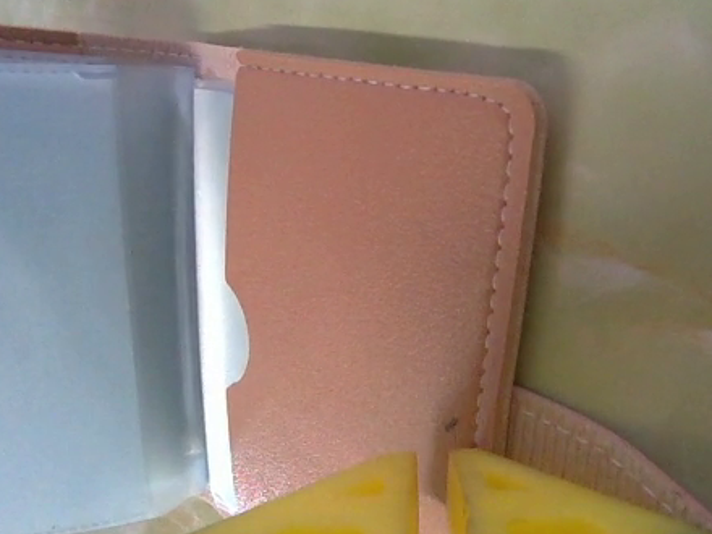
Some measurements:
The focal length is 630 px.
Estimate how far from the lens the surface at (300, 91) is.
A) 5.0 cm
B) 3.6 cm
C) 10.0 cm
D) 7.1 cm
C
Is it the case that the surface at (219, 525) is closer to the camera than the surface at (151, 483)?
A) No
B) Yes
B
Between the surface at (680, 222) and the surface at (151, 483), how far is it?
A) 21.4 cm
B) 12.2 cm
B
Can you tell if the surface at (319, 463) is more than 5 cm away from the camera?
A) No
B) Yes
B
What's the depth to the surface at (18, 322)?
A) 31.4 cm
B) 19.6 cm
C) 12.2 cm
C
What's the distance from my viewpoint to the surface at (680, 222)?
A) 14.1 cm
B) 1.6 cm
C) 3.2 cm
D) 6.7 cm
D
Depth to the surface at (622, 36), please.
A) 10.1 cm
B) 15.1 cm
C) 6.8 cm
C
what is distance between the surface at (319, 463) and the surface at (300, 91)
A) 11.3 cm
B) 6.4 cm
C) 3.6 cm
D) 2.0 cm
B
